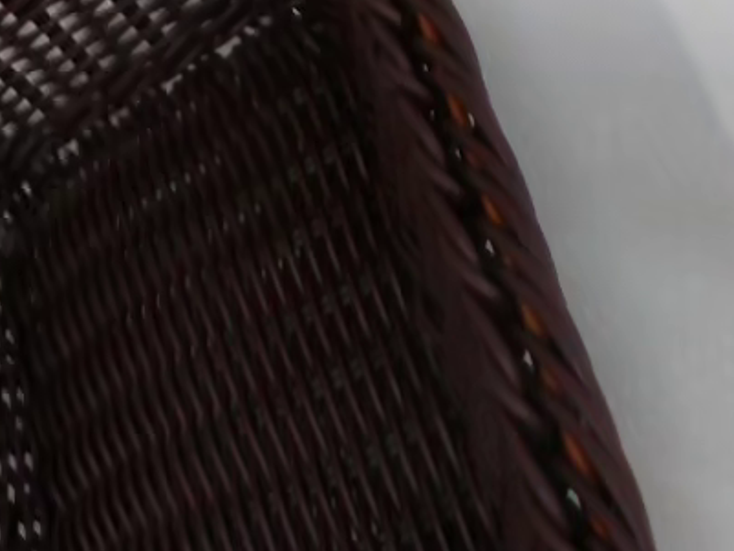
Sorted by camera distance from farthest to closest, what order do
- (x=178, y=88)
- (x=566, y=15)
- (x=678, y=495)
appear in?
1. (x=178, y=88)
2. (x=566, y=15)
3. (x=678, y=495)

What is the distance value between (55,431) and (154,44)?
13.4 cm

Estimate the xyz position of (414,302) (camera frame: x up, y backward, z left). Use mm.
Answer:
(-8, -308, -13)

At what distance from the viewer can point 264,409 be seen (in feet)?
1.046

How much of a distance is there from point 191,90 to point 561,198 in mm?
142

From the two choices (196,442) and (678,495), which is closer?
(678,495)

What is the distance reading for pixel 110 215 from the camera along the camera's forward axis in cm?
37.3

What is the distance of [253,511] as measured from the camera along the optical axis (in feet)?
1.013

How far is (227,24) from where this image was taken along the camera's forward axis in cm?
37.1

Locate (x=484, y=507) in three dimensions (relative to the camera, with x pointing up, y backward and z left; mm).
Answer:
(-58, -279, -29)

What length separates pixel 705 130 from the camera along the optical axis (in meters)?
0.284

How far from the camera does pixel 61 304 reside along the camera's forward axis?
371 millimetres

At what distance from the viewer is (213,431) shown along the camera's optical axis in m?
0.324

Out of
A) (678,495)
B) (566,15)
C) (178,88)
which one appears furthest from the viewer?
(178,88)

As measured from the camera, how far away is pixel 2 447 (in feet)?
1.152

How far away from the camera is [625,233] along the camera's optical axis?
0.284 metres

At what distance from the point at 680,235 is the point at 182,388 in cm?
15.1

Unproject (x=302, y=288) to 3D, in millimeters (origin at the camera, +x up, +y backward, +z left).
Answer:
(-4, -327, 19)

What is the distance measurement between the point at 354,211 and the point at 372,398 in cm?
5.9

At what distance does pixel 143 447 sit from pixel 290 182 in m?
0.093

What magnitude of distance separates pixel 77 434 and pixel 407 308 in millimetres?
118

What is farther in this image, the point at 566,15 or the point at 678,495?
the point at 566,15

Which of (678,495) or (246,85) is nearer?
(678,495)
